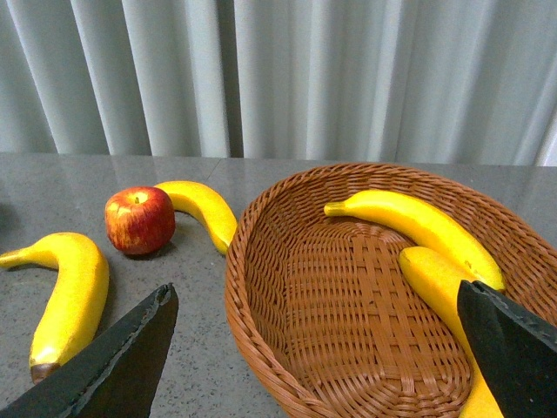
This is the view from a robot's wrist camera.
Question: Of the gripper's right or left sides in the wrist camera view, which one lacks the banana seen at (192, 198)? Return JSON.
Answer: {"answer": "right"}

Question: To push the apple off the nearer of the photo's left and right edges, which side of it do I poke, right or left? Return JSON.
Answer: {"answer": "right"}

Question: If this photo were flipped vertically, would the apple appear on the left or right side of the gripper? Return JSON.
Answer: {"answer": "left"}

